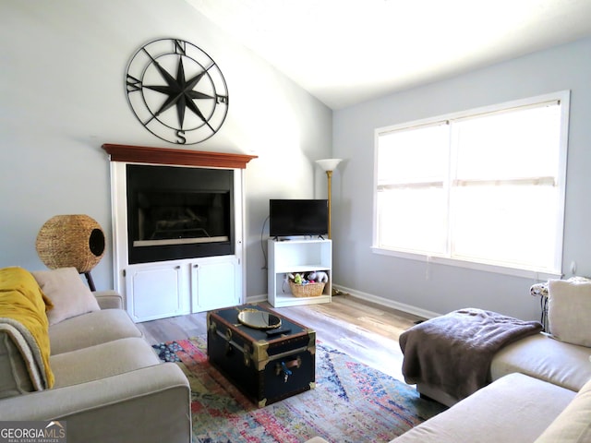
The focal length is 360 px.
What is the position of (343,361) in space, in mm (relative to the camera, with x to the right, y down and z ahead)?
(379, 1115, 2836)

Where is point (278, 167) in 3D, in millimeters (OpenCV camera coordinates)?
(-221, -700, 4613)

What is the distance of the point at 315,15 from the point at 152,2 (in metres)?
1.72

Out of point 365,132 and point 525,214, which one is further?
point 365,132

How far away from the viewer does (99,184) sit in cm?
349

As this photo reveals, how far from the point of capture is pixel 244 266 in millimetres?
4332

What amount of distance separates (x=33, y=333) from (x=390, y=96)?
4.06 m

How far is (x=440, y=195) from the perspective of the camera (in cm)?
378

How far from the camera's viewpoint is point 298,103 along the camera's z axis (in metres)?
4.75

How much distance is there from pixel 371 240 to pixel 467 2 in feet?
8.70

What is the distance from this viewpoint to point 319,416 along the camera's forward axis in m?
2.13

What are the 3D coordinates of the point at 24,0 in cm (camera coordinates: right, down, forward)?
(-237, -193, 311)

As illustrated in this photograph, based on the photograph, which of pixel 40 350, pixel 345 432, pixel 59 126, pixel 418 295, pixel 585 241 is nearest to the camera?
pixel 40 350

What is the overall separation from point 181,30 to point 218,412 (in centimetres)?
370

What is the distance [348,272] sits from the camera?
192 inches

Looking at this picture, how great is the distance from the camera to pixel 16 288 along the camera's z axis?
1783mm

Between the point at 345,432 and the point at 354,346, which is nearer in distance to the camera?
the point at 345,432

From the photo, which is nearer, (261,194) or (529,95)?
(529,95)

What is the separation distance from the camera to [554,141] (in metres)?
2.96

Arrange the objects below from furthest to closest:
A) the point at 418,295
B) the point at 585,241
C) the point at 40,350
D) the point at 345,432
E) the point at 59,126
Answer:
1. the point at 418,295
2. the point at 59,126
3. the point at 585,241
4. the point at 345,432
5. the point at 40,350

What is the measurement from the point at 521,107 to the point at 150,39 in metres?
3.63

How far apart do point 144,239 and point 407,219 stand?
115 inches

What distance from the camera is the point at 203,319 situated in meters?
3.80
